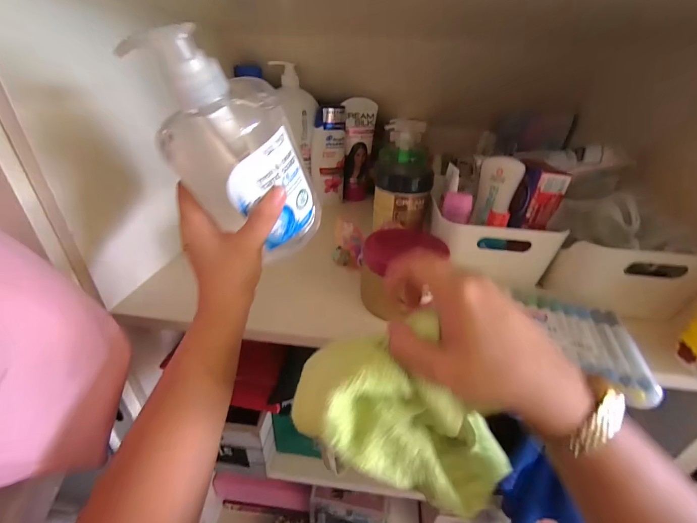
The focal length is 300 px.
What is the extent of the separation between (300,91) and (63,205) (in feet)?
1.545

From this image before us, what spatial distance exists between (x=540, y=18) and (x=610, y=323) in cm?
56.1

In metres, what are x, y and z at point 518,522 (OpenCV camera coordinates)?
(0.256, 0.393, 0.458)

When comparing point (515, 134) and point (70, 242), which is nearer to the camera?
point (70, 242)

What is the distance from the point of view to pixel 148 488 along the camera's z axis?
0.728 feet

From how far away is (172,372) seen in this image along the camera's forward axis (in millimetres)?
245

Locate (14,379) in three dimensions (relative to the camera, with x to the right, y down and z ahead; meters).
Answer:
(-0.227, 0.080, 0.207)

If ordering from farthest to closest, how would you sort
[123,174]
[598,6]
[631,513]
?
[598,6] > [123,174] > [631,513]

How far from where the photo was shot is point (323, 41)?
69.7 centimetres

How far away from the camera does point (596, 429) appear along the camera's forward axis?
16.7 cm

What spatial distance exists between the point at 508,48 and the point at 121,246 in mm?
771

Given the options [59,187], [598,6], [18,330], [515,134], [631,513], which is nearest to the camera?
[631,513]

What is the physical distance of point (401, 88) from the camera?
0.756m

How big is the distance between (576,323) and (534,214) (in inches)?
6.27

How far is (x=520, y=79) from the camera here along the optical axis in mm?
642

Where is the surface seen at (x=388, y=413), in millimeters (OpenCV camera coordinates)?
(26, 99, 197)

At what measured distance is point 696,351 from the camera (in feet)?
1.059

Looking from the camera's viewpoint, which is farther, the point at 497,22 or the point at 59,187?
the point at 497,22

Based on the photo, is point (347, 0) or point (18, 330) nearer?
point (18, 330)

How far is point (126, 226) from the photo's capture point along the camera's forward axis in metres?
0.376

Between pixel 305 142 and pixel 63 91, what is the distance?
1.353 ft

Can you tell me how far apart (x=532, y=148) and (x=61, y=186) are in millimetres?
844

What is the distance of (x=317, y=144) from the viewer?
0.650 m
